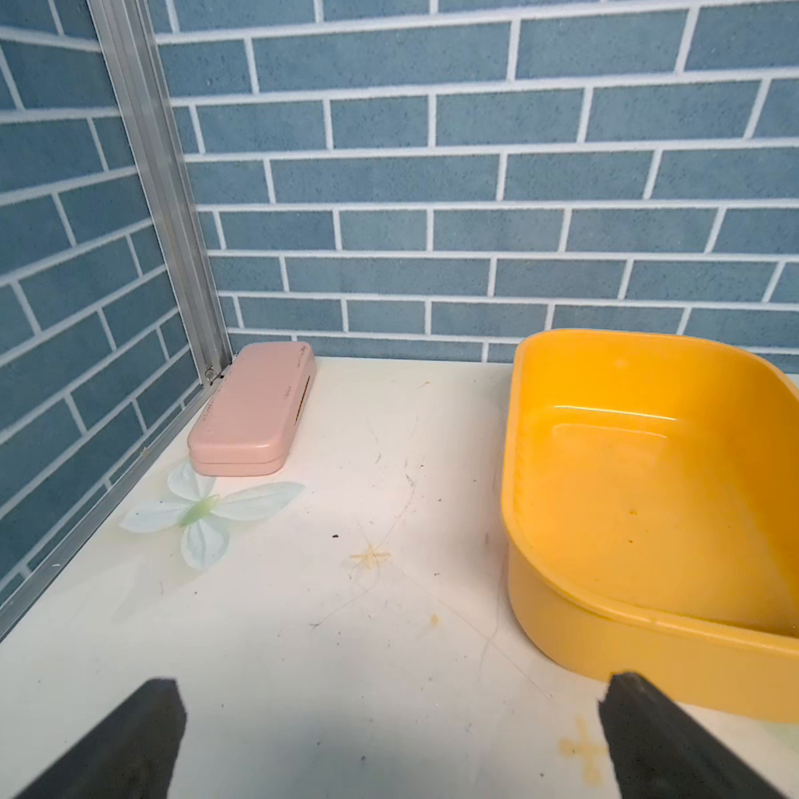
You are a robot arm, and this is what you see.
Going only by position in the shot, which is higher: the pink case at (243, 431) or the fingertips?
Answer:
the pink case at (243, 431)
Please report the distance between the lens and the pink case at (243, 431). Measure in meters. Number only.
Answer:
0.327
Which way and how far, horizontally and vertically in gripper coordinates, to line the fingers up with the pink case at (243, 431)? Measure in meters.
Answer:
0.110 to the left and 0.066 down
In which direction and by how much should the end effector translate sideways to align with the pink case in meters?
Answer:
0.110 to the left
